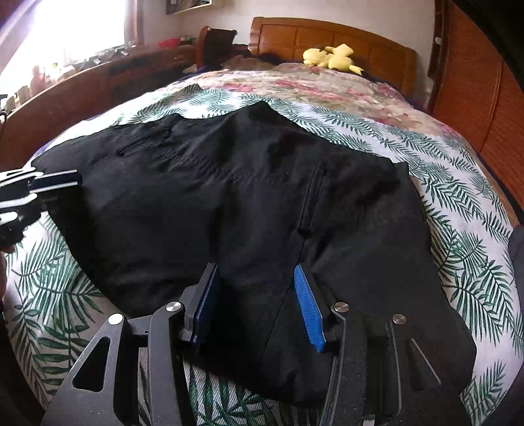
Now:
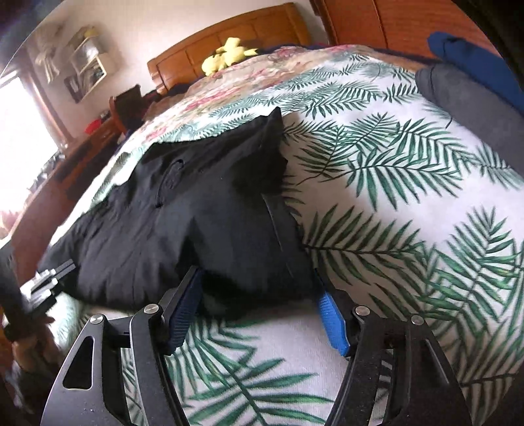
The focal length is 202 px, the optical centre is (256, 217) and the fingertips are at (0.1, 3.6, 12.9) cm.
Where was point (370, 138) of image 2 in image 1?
[470, 261]
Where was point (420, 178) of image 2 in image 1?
[486, 320]
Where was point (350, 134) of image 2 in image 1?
[460, 246]
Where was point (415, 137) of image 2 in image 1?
[493, 280]
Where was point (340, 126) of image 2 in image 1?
[453, 229]
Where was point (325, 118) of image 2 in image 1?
[442, 209]
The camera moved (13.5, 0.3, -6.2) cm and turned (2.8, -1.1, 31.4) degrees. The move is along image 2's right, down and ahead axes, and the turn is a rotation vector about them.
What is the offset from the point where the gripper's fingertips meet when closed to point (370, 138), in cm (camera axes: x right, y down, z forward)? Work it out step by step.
Match in image 1: (470, 261)
Lens distortion: too large to triangulate
Estimated depth ≈ 19.8 cm
Right of the camera ≈ 13.4 cm
Down from the camera ≈ -9.3 cm
Offset = (right, down, depth) − fingertips = (13.4, -9.3, 19.8) − (0.1, 3.6, 12.9) = (13.3, -12.9, 6.9) cm
Between the fingers? no
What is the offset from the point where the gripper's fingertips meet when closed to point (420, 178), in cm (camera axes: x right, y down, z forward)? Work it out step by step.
Match in image 1: (486, 320)
Lens distortion: too large to triangulate
Estimated depth ≈ 13.5 cm
Right of the camera ≈ 14.8 cm
Down from the camera ≈ -3.6 cm
Offset = (right, down, depth) − fingertips = (14.8, -3.6, 13.5) − (0.1, 3.6, 12.9) = (14.7, -7.2, 0.6) cm
Between the fingers? no
